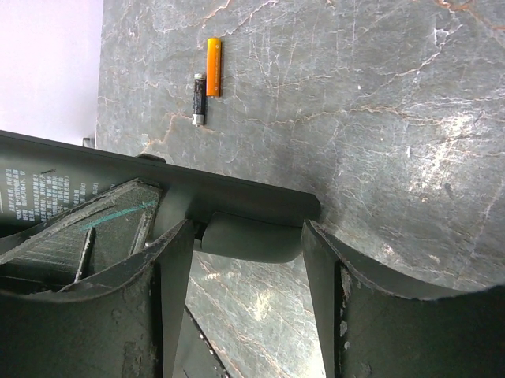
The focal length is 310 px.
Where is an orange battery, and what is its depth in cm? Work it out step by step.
Location: (215, 42)
Opposite edges: (213, 96), (214, 38)
Size in pixels = √((214 - 213)² + (96 - 38)²) = 58 px
Real size ≈ 4.3 cm
Depth = focal length · real size / size in pixels = 310 · 4.3 / 58 = 23.0 cm
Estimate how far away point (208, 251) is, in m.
0.158
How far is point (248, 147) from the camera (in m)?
0.224
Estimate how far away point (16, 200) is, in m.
0.132
